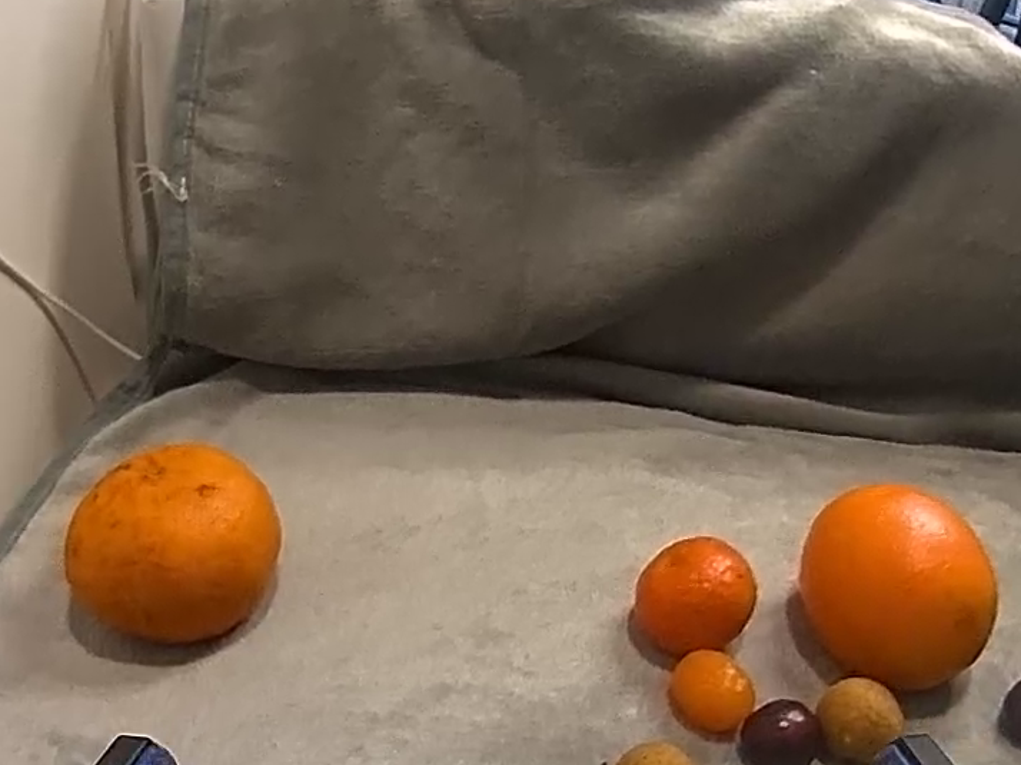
<question>If this photo were printed as a transparency, would the rough orange at pixel (695,588) appear on the left or right when viewed face-up?</question>
<answer>Right.</answer>
<question>Which side of the smooth big orange at pixel (901,595) is the midpoint between the smooth big orange at pixel (901,595) and the rough orange at pixel (695,588), right or left?</question>
<answer>Left.</answer>
<question>To bring the smooth big orange at pixel (901,595) to the middle of the view, should the viewport pan right or left?</question>
<answer>Right.</answer>
